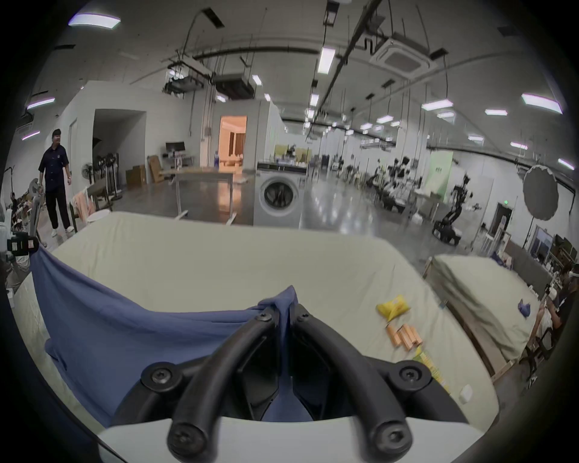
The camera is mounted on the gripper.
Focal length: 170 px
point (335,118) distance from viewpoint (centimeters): 677
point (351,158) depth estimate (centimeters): 705
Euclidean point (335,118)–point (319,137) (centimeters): 138
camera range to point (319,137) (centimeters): 691
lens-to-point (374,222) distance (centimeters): 318
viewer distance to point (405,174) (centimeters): 374
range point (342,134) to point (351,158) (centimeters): 119
